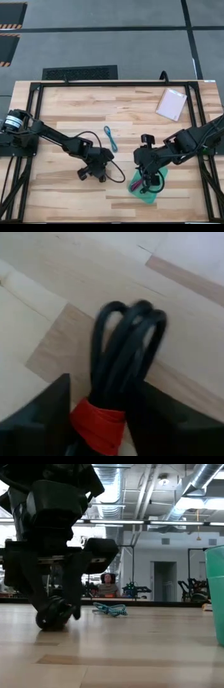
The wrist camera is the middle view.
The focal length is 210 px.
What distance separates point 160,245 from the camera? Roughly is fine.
I'd estimate 5 inches.
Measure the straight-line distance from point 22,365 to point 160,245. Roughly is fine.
About 4 inches, straight-line.
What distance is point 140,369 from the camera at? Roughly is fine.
Roughly 4 inches.
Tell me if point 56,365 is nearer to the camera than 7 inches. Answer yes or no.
yes
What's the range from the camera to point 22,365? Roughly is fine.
Around 4 inches.
